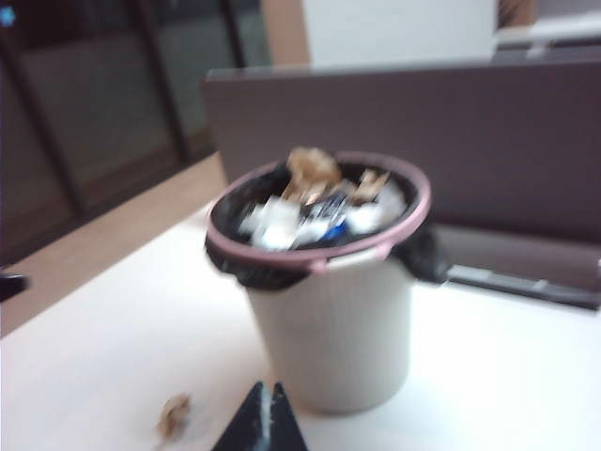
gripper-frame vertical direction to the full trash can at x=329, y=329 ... down
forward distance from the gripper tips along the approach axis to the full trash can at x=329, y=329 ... 25.4 centimetres
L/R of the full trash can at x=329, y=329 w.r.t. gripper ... right
